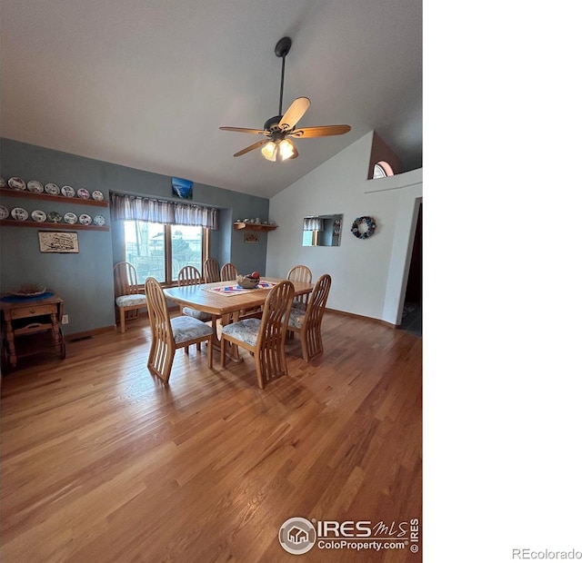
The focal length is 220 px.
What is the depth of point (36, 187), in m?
2.312
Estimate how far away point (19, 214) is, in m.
2.270
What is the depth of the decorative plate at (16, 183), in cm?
220.1
